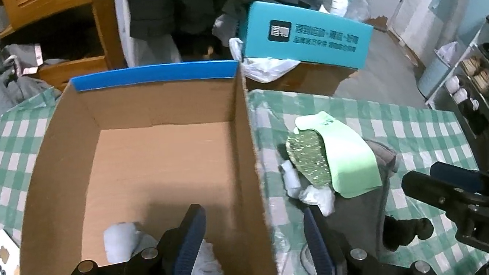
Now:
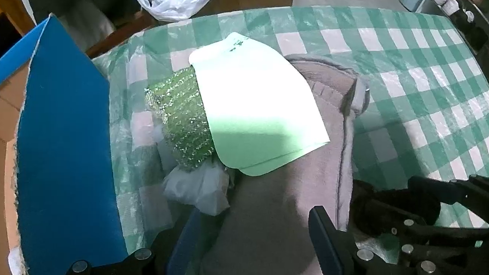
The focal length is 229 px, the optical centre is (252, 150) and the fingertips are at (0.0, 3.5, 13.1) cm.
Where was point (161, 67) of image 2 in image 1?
[278, 122]
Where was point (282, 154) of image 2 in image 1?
[362, 189]
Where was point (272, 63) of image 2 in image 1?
[355, 138]
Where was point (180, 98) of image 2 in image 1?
[308, 148]
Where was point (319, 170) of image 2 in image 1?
[372, 201]
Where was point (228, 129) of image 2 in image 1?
[338, 170]
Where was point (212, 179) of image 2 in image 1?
[328, 196]
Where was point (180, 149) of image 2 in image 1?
[312, 177]
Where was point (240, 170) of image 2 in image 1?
[340, 194]
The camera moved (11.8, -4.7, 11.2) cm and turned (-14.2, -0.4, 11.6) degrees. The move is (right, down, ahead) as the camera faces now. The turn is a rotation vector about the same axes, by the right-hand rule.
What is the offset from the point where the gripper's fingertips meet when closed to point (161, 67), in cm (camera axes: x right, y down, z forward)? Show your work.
In image 1: (278, 122)
Lens distortion: too large to triangulate
Depth by eye ≈ 21.0 cm
Right of the camera ≈ -9.3 cm
Down from the camera ≈ -8.4 cm
Offset = (right, down, depth) − fingertips = (-9.3, -8.4, 21.0) − (0.0, 3.5, 13.1) = (-9.3, -11.9, 7.9) cm
Between the fingers? no
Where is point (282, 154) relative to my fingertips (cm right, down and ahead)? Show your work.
In image 1: (362, 189)
Lens distortion: too large to triangulate
Depth by eye ≈ 14.9 cm
Right of the camera = (x − centre x) × depth ÷ focal length = (282 − 252) × 14.9 ÷ 229 = 2.0 cm
Down from the camera = (y − centre y) × depth ÷ focal length = (154 − 150) × 14.9 ÷ 229 = 0.3 cm
Offset = (right, down, depth) − fingertips = (2.0, 0.3, 14.9) − (0.0, 3.5, 13.1) = (2.0, -3.2, 1.8) cm
Between the fingers? no
